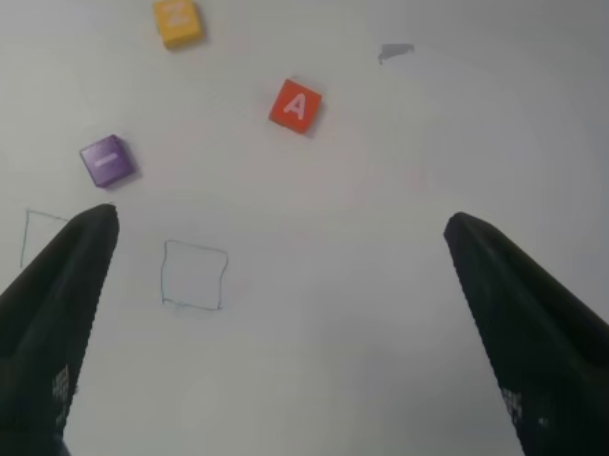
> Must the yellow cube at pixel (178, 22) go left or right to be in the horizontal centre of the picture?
right
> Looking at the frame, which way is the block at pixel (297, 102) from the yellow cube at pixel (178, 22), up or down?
down
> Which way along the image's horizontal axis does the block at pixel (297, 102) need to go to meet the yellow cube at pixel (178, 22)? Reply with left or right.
left
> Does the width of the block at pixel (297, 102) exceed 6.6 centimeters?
No.
